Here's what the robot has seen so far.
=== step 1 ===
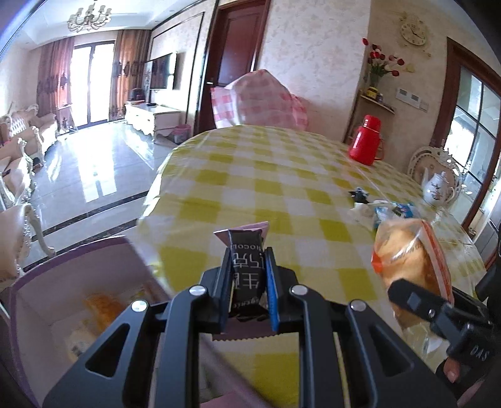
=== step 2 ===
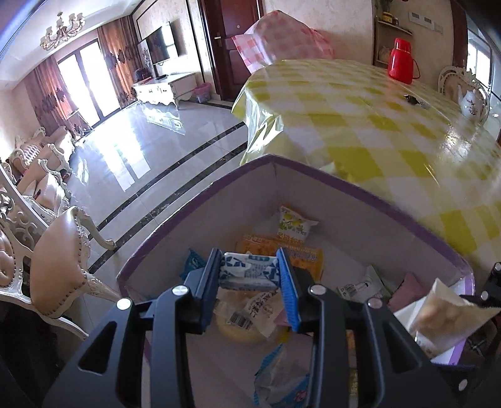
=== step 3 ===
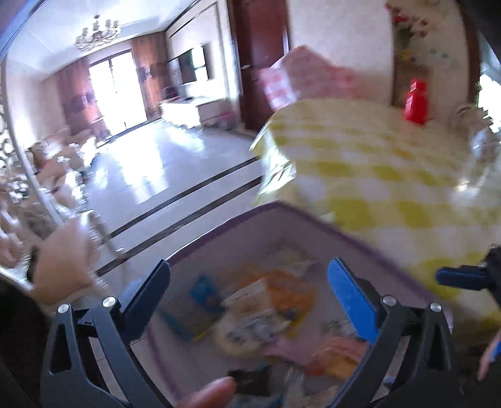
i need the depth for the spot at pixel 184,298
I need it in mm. 245 millimetres
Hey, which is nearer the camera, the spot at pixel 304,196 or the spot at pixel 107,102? The spot at pixel 304,196
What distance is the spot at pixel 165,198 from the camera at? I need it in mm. 1665 millimetres
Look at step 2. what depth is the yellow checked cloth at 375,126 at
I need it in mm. 252 millimetres
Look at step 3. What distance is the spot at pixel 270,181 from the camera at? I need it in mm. 383 millimetres
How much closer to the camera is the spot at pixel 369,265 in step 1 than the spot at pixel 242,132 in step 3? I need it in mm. 2495 millimetres
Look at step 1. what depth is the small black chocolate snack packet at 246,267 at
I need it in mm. 103 millimetres
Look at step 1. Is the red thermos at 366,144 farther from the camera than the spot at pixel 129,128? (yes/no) No
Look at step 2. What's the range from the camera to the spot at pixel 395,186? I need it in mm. 169 millimetres
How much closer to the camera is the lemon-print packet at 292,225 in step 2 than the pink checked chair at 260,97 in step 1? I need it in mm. 945 millimetres
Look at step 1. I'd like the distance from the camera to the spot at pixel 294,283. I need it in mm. 86 millimetres
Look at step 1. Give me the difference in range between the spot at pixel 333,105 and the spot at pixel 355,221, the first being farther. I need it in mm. 911 millimetres
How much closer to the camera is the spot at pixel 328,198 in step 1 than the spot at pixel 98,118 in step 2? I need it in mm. 2787 millimetres
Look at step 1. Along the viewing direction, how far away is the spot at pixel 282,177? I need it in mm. 449 millimetres
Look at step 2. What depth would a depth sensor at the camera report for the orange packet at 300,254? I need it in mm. 230 millimetres
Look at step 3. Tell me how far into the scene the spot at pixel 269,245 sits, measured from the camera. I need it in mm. 318 millimetres
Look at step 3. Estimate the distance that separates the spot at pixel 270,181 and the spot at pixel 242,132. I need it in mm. 2593 millimetres
